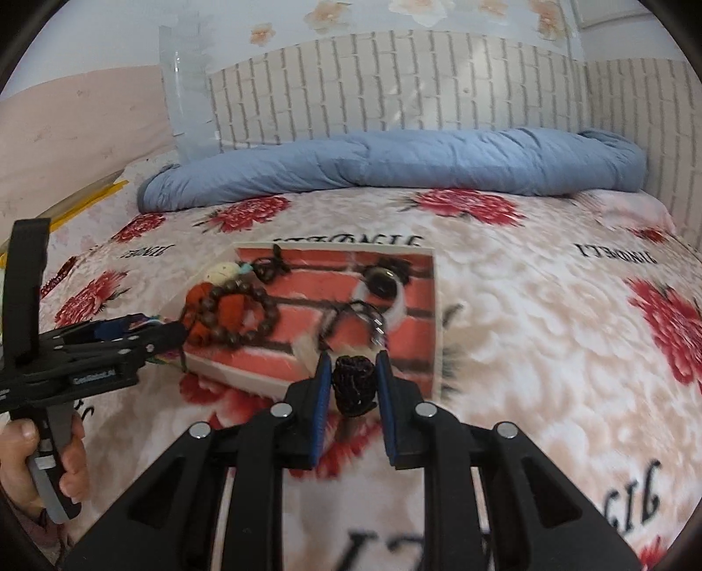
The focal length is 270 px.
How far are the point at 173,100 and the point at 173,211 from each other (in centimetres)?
70.5

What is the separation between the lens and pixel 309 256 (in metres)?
0.410

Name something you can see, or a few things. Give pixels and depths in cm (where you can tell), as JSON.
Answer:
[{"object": "brick-pattern wall", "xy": [395, 88], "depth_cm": 88.8}, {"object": "wooden bead bracelet", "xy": [237, 314]}, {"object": "blue duvet", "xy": [395, 164], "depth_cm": 69.0}]

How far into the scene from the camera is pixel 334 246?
0.394 metres

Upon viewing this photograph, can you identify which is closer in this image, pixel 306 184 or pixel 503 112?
pixel 306 184

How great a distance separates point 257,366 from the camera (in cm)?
25.2

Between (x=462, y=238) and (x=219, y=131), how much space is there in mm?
1297

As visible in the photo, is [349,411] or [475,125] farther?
[475,125]

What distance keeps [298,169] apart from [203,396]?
27.46 inches

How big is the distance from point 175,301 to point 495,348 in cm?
39.3

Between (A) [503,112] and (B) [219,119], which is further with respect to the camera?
(B) [219,119]

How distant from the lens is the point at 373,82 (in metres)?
0.887

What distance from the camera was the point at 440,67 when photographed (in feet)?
2.600

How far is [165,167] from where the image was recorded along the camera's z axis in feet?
3.298

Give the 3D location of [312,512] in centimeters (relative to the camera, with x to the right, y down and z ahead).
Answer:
(-2.8, 15.5, 13.8)

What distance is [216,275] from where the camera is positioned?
0.330 metres

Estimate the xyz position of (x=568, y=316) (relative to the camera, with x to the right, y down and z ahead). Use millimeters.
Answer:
(261, 35, 248)

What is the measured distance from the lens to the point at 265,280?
36.8 cm
